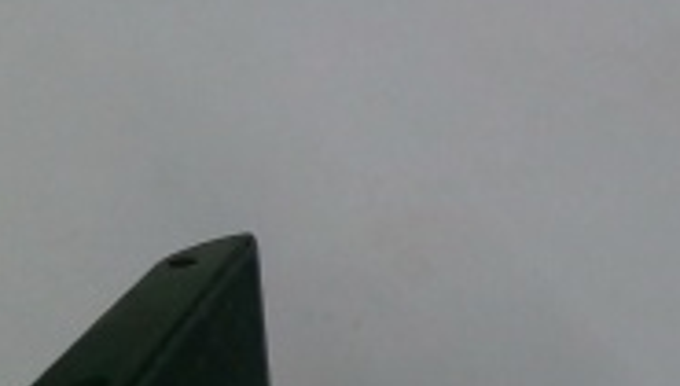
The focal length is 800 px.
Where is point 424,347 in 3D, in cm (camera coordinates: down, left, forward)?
(3.9, -2.2, 19.9)

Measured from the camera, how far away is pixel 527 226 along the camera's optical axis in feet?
0.74

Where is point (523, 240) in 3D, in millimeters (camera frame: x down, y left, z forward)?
(14, -53, 222)

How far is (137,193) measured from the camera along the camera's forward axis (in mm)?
210

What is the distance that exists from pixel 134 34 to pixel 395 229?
3.60 inches

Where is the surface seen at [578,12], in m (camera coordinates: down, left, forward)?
(-0.065, -0.086, 0.280)

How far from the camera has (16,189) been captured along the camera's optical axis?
0.674 feet

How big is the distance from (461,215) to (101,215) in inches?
3.65

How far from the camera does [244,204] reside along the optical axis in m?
0.21

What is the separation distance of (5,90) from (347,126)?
87mm

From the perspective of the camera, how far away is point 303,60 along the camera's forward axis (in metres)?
0.24

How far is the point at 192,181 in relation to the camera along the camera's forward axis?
21.5 cm

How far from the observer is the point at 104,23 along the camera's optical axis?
238 millimetres

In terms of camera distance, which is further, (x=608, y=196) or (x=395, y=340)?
(x=608, y=196)

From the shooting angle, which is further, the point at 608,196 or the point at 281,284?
the point at 608,196

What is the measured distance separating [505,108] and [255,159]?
81mm

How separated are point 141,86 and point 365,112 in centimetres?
6.1

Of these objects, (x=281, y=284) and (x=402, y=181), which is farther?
(x=402, y=181)

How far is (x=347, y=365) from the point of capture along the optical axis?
0.636 ft

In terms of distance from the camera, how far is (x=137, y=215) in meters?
0.21

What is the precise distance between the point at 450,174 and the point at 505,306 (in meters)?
0.04
